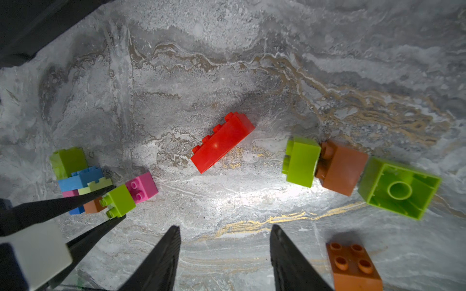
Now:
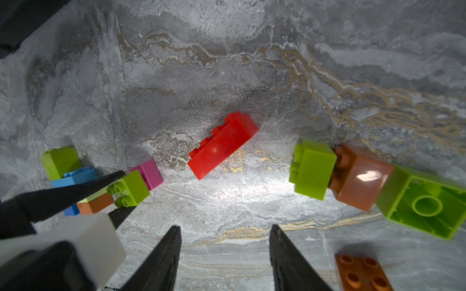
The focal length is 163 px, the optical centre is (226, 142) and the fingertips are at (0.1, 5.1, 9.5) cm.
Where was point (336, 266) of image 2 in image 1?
[327, 254]
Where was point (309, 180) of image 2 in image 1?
[298, 170]
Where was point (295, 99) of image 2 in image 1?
[286, 101]
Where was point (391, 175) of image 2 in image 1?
[368, 164]
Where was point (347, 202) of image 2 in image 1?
[331, 188]
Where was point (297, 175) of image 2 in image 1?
[288, 167]
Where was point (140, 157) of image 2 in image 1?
[145, 156]
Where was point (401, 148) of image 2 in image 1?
[378, 143]
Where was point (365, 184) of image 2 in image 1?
[346, 172]
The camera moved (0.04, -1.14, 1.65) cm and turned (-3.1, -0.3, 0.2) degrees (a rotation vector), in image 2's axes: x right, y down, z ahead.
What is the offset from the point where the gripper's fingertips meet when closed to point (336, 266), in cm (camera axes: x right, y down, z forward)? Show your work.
Same point in image 1: (327, 254)
Lens distortion: small
With the camera's turn undone = (327, 254) rotated by (3.1, 0.3, -0.2) degrees = (325, 241)
Parallax in y = 241 - 266 = -25 px
Pixels from centre = 241 - 142 = 99 px
Depth = (focal length * move down - pixels from centre * move ahead) / parallax = (163 * (-1.14) - 99 * 1.65) / (-25) = (-185.82 - 163.35) / (-25) = -349.17 / (-25) = 14.0 cm
Right of the camera ≈ 9.5 cm
Down from the camera ≈ 9.9 cm
Offset = (right, down, depth) - fingertips = (9.5, 9.9, 14.0) - (0.1, 5.1, 9.5) = (9.4, 4.8, 4.5) cm
Would the fingertips close on that exact spot? no
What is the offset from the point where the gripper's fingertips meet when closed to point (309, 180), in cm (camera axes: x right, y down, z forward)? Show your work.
Same point in image 1: (298, 170)
Lens distortion: small
With the camera's turn undone = (298, 170) rotated by (3.1, 0.3, -0.2) degrees = (299, 161)
Parallax in y = 161 - 180 = -19 px
Pixels from centre = 161 - 142 = 19 px
Depth = (focal length * move down - pixels from centre * move ahead) / parallax = (163 * (-1.14) - 19 * 1.65) / (-19) = (-185.82 - 31.35) / (-19) = -217.17 / (-19) = 11.4 cm
Right of the camera ≈ 5.8 cm
Down from the camera ≈ 2.5 cm
Offset = (right, down, depth) - fingertips = (5.8, 2.5, 11.4) - (0.1, 5.1, 9.5) = (5.7, -2.6, 1.9) cm
Would the fingertips close on that exact spot? no
